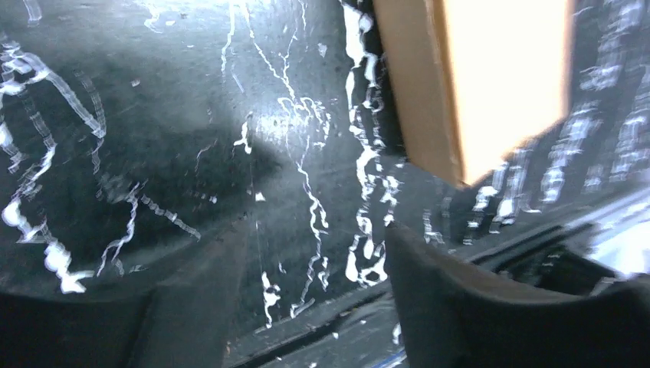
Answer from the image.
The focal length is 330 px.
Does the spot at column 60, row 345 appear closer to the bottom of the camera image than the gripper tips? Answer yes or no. Yes.
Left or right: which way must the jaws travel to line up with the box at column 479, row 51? For the box at column 479, row 51, it's right.
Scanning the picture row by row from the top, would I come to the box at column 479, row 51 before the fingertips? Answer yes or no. Yes.
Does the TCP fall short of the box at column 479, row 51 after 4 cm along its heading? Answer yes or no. Yes
